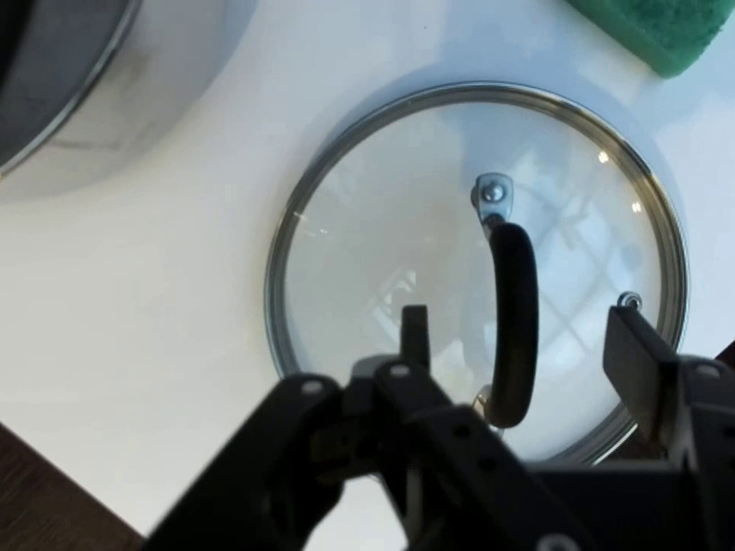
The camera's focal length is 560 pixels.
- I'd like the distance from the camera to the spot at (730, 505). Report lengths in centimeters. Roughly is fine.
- roughly 7 centimeters
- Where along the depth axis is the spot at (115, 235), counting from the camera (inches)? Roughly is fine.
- roughly 9 inches
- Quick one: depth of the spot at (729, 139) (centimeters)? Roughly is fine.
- roughly 22 centimeters
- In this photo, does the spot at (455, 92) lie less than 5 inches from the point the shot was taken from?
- no
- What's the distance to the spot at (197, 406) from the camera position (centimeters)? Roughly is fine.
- roughly 24 centimeters
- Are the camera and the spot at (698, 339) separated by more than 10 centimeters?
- yes
